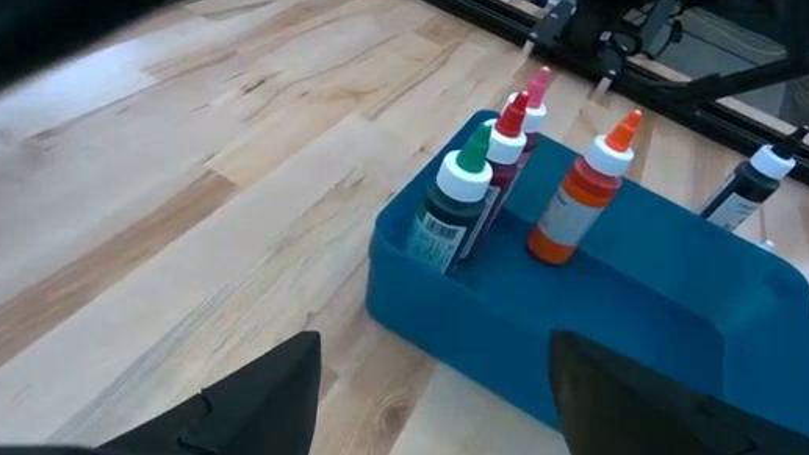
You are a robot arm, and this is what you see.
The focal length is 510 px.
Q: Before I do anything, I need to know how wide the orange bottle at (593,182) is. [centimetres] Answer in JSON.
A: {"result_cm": 3.3}
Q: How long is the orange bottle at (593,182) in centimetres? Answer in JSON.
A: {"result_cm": 11.9}
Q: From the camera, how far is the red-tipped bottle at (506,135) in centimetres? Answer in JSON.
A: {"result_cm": 29.6}
